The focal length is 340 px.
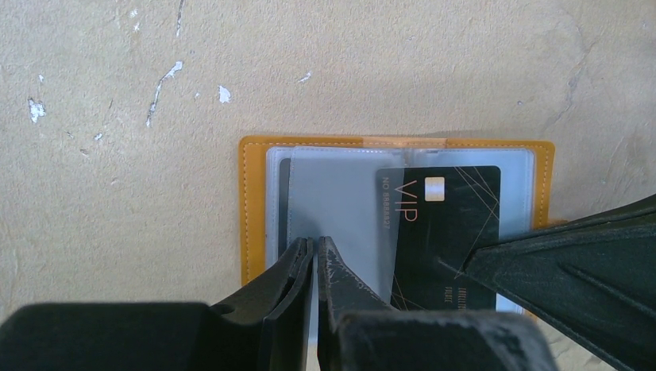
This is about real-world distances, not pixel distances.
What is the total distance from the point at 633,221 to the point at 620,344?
0.153 feet

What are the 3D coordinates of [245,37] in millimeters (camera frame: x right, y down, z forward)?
(-35, -63, 147)

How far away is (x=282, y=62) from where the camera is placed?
152 mm

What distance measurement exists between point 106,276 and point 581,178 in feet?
0.842

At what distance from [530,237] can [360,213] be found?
7.5 cm

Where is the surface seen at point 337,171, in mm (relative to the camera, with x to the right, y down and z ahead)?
(5, -7, 160)

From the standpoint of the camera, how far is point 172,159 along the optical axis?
0.147 m

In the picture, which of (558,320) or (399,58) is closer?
(558,320)

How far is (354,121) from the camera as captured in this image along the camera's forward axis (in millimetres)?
163

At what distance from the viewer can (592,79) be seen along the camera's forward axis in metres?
0.191

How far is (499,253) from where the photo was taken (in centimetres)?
14.6

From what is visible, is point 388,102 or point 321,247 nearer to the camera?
point 321,247

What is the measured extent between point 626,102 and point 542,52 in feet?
0.223

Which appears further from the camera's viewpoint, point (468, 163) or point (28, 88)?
point (468, 163)

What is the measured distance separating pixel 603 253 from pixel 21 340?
0.163 metres

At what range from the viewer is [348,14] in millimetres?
155

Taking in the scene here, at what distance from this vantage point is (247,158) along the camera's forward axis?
15.4cm

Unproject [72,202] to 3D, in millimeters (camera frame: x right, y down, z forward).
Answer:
(-106, 7, 141)

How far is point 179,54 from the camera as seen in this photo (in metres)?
0.142

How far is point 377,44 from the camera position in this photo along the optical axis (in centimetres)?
16.0

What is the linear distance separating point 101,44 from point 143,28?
0.017 meters
